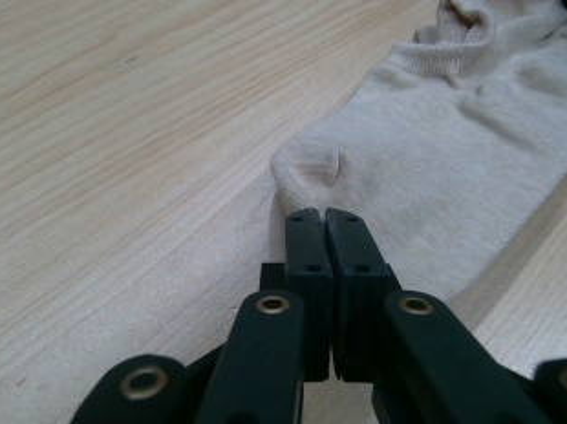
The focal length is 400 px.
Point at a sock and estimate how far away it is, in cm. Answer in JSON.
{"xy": [441, 156], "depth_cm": 15.0}
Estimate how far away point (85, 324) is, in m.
0.13
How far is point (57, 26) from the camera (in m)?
0.20
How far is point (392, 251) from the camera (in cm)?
12.2
